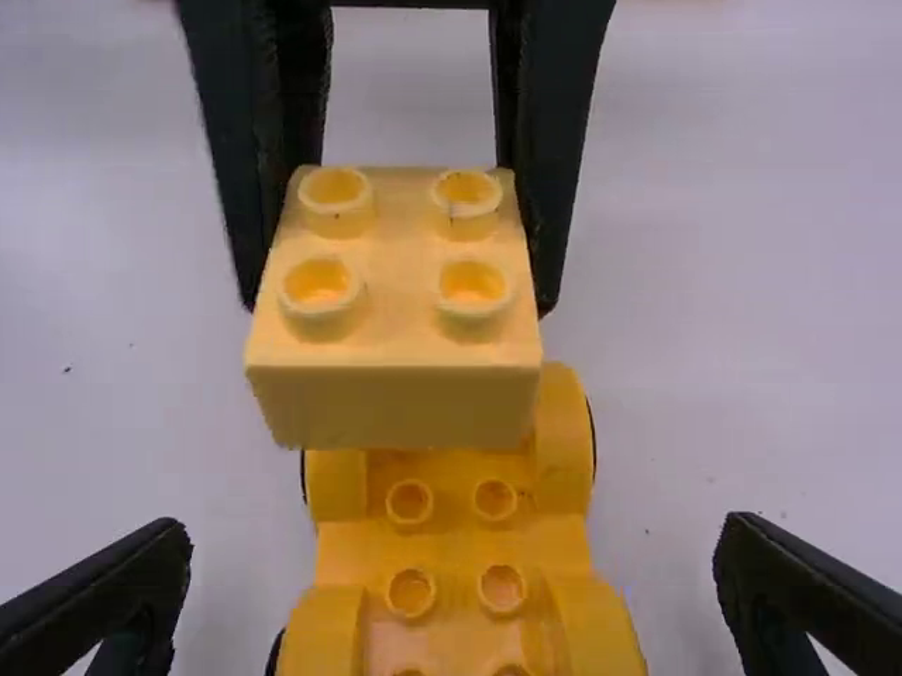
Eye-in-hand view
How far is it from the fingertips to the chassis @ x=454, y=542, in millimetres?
7 millimetres
